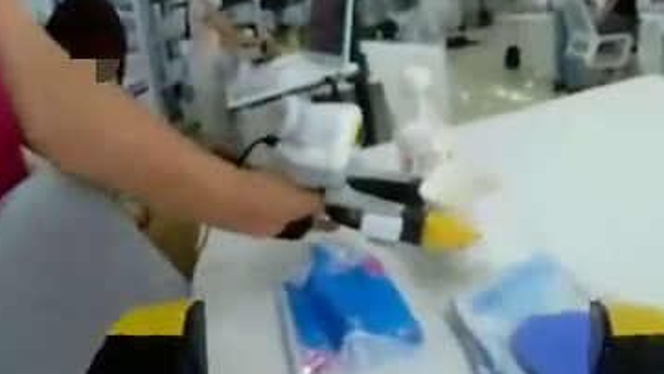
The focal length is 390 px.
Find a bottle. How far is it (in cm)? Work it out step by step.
Pixel: (423, 135)
Endpoints: (397, 124), (443, 118)
Size in pixels = √((443 − 397)² + (124 − 118)²) = 46 px
Actual size ≈ 5.0 cm
Distance = focal length × actual size ÷ size in pixels = 390 × 5.0 ÷ 46 = 42.4 cm
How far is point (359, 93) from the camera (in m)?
0.990
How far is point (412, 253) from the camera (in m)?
0.400
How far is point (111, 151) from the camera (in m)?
0.254
